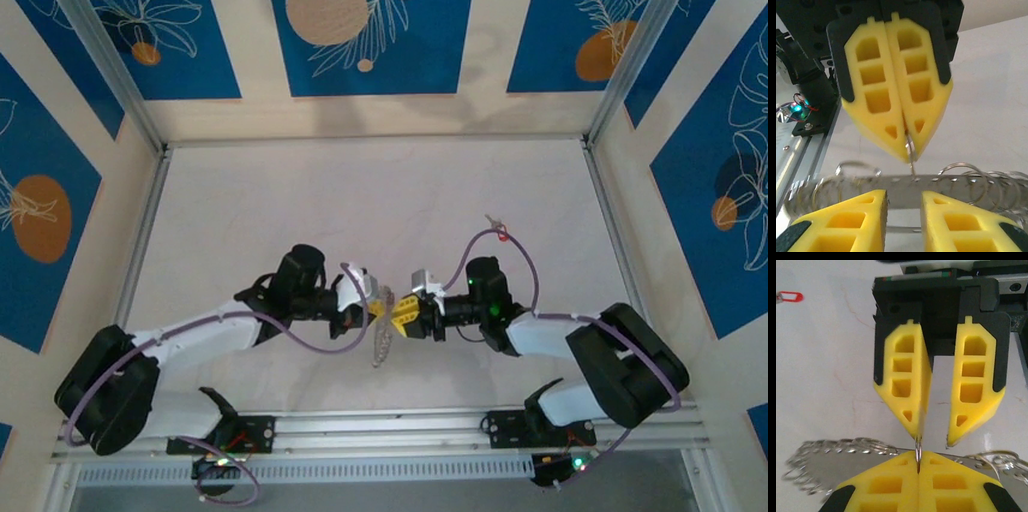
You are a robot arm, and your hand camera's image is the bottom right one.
Using the gripper's own axes, the move from the fingertips to the keys @ <780, 296> is 25 centimeters to the left, 6 centimeters up and 33 centimeters forward.
